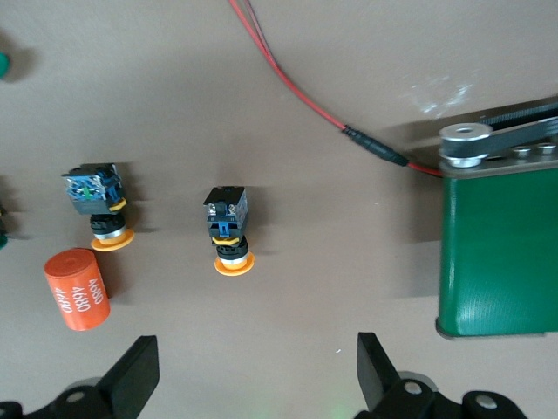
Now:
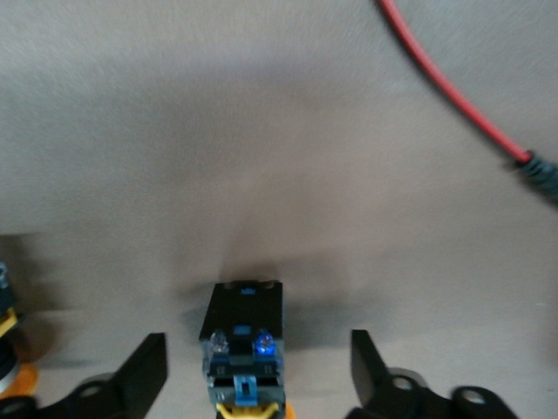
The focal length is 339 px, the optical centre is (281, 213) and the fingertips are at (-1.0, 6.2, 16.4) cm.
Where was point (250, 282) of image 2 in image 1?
[230, 186]
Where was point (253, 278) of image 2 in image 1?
[231, 185]
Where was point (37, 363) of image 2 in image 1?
[133, 228]
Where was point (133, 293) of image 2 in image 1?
[177, 192]
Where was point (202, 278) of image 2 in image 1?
[208, 185]
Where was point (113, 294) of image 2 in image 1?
[167, 192]
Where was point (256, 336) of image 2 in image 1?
[227, 205]
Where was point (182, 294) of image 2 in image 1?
[199, 193]
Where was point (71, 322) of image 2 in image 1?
[148, 207]
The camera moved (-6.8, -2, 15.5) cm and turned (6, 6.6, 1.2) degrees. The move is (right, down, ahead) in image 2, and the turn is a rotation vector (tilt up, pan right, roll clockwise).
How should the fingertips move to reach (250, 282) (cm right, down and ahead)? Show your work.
Match in image 1: (230, 186)
Lens distortion: small
Without the rotation = (230, 186) rotated by (-6, -6.6, -1.2) degrees = (189, 223)
Parallax in x = 189 - 250 = -61 px
Pixels from centre = 189 - 281 = -92 px
Depth = (focal length · move right - pixels from centre · move ahead) / parallax = (339 · (-6.8) - (-92) · 15.5) / (-61) = (-2305.2 - (-1426)) / (-61) = -879.2 / (-61) = 14.4 cm
Right of the camera = (x - centre x) · depth / focal length = (250 - 281) · 14.4 / 339 = -1.3 cm
Down from the camera = (y - centre y) · depth / focal length = (282 - 213) · 14.4 / 339 = 2.9 cm
Offset = (right, down, depth) - fingertips = (-1.3, 2.9, 14.4) - (-1.0, 6.2, 16.4) = (-0.3, -3.3, -2.0) cm
Would closing now pinch that exact spot? no
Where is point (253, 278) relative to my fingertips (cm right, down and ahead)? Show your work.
Match in image 1: (231, 185)
Lens distortion: small
Without the rotation = (231, 185) rotated by (-6, -6.6, -1.2) degrees = (190, 222)
Parallax in x = 190 - 253 = -63 px
Pixels from centre = 190 - 281 = -91 px
Depth = (focal length · move right - pixels from centre · move ahead) / parallax = (339 · (-6.8) - (-91) · 15.5) / (-63) = (-2305.2 - (-1410.5)) / (-63) = -894.7 / (-63) = 14.2 cm
Right of the camera = (x - centre x) · depth / focal length = (253 - 281) · 14.2 / 339 = -1.2 cm
Down from the camera = (y - centre y) · depth / focal length = (278 - 213) · 14.2 / 339 = 2.7 cm
Offset = (right, down, depth) - fingertips = (-1.2, 2.7, 14.2) - (-1.0, 6.2, 16.4) = (-0.2, -3.5, -2.2) cm
Would closing now pinch that exact spot? no
